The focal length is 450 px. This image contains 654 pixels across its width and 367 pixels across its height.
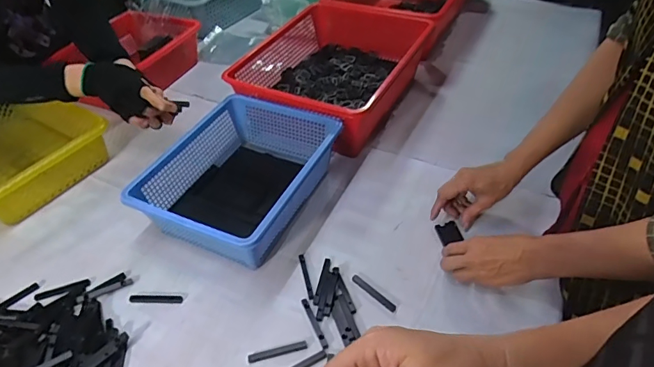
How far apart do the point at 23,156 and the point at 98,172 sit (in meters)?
0.200

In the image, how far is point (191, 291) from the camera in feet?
2.175

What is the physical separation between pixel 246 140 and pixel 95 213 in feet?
0.994

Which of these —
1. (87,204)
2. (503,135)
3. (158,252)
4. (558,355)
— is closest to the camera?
(558,355)

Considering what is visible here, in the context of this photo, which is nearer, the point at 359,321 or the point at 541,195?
the point at 359,321

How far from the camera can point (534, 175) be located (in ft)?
2.372

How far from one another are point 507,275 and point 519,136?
0.696 m

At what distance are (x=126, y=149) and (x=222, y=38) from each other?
490 millimetres

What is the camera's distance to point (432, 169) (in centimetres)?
81.8

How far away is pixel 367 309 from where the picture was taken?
61.1 centimetres

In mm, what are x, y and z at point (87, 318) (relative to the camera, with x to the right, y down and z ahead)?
(-337, 191, 630)

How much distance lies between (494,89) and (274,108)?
63.1cm

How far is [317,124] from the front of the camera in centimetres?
79.9

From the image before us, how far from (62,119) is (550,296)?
3.367 feet

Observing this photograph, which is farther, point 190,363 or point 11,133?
point 11,133

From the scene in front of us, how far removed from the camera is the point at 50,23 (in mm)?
997

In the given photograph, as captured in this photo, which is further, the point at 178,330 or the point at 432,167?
the point at 432,167

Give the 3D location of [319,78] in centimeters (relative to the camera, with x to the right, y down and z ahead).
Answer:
(-1.7, -22.8, 97.1)

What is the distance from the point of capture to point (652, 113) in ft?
1.436

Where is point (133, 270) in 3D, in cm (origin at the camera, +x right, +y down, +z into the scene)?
(-29.9, 13.5, 69.1)

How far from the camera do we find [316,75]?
98.2cm

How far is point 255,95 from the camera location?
2.703 feet

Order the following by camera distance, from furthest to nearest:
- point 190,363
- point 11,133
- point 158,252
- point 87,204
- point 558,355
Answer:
point 11,133, point 87,204, point 158,252, point 190,363, point 558,355
